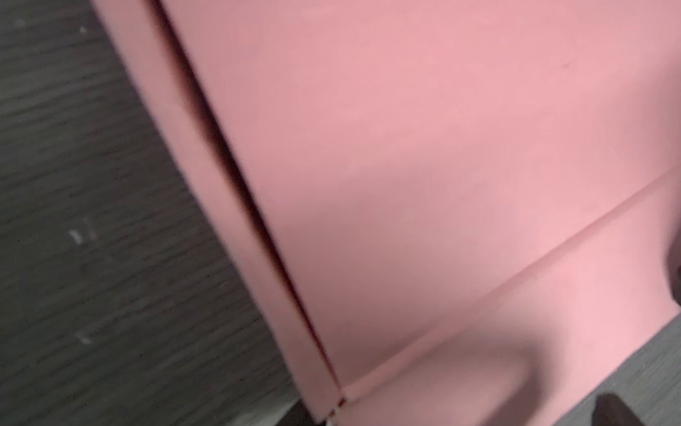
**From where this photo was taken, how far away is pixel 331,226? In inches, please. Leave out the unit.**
3.2

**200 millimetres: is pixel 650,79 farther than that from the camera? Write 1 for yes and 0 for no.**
0

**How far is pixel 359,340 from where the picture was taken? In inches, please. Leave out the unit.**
3.4

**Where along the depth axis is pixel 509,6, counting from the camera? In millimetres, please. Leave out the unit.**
80

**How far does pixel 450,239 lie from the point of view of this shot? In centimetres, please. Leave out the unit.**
8.6

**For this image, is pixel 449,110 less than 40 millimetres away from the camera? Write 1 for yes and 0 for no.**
0

